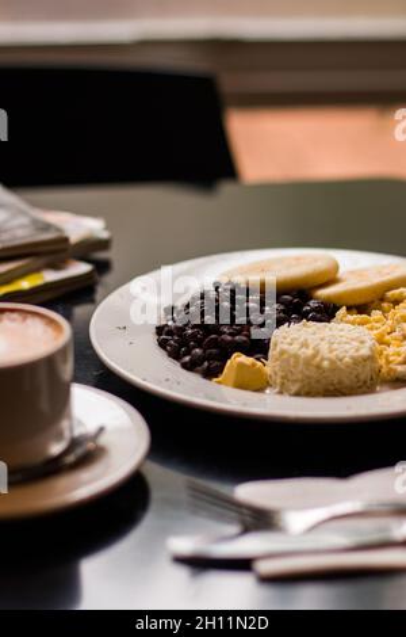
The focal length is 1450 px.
How far from the camera would you say the grated white cheese @ (x=322, y=359) is?

35.5 in.

Report the longest visible dimension of the grated white cheese @ (x=322, y=359).

2.7 in.

How long is the yellow butter piece @ (x=244, y=373) at its longest point?

1.3 in.

Longest visible extent of the black beans @ (x=230, y=325)?

4.8 in.

